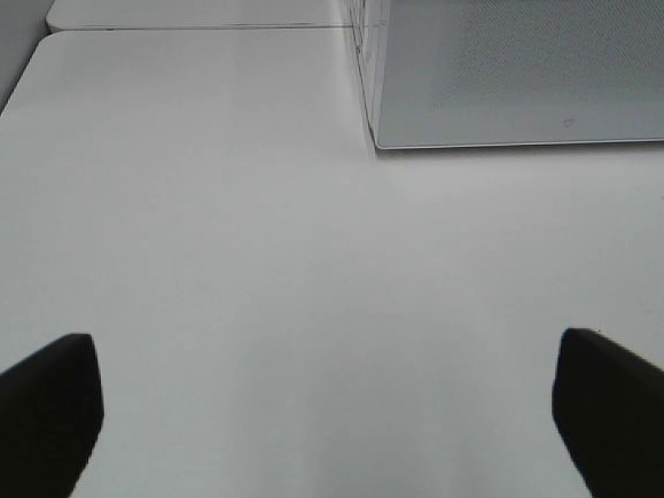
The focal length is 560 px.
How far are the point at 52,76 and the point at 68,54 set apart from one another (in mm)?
41

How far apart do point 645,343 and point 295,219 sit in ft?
0.890

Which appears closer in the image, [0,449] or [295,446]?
[0,449]

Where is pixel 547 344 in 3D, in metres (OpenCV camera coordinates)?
(0.149, 0.066, 0.397)

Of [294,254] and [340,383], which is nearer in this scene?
[340,383]

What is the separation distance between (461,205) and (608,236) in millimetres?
116

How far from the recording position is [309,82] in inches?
23.34

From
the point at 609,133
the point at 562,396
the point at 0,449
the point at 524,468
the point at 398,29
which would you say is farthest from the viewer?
the point at 609,133

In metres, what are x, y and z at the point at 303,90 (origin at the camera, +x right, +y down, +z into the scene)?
(-0.030, -0.166, 0.584)

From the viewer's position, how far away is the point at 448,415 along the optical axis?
36.4 cm

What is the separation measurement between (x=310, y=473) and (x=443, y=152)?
0.308 meters

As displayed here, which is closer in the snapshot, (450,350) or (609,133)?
(450,350)

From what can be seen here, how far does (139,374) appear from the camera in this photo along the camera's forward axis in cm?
38.1

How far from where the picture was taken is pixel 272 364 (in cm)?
38.6

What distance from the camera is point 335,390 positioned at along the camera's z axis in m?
0.374

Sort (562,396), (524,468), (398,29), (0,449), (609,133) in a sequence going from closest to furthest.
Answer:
1. (0,449)
2. (562,396)
3. (524,468)
4. (398,29)
5. (609,133)

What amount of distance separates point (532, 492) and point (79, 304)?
32.5 cm

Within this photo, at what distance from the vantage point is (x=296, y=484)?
33.6 centimetres

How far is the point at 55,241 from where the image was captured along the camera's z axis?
45.5 centimetres

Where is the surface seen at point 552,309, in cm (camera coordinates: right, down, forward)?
(15.9, 4.3, 41.4)

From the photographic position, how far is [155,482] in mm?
337

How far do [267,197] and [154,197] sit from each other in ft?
0.320

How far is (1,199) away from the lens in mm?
485
